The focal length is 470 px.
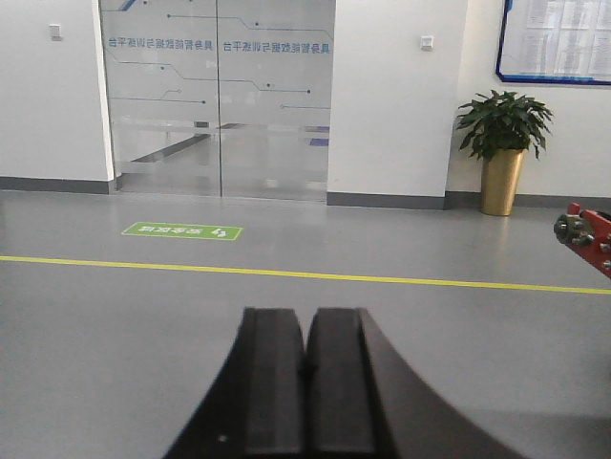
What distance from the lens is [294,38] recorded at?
354.2 centimetres

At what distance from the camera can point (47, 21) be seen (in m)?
3.598

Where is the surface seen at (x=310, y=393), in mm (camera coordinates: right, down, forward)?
(1, 35, 94)

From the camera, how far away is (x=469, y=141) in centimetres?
360.0

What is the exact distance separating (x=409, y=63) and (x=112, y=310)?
2624mm

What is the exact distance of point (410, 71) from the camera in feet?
11.442

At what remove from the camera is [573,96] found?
363.7cm

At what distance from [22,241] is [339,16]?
2570 mm

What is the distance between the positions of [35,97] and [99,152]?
63.9 centimetres

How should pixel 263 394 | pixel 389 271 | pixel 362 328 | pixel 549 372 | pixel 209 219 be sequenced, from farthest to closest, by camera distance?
pixel 209 219, pixel 389 271, pixel 549 372, pixel 362 328, pixel 263 394

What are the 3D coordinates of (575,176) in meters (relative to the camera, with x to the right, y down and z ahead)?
(2.147, -0.300, 3.783)

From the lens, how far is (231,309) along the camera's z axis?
2064 mm

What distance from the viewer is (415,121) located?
3574 mm

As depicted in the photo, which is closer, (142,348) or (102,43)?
(142,348)

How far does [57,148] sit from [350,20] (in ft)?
8.251

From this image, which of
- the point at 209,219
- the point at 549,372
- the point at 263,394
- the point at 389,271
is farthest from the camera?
the point at 209,219

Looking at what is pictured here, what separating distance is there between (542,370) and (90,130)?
3514mm

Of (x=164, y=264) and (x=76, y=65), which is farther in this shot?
(x=76, y=65)

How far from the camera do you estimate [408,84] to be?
3511 mm

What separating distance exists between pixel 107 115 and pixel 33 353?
253.0 centimetres

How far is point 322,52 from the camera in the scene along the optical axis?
3548 millimetres

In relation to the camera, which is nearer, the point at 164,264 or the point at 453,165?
the point at 164,264

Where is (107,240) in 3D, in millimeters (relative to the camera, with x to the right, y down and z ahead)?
(-1187, 158, 2862)
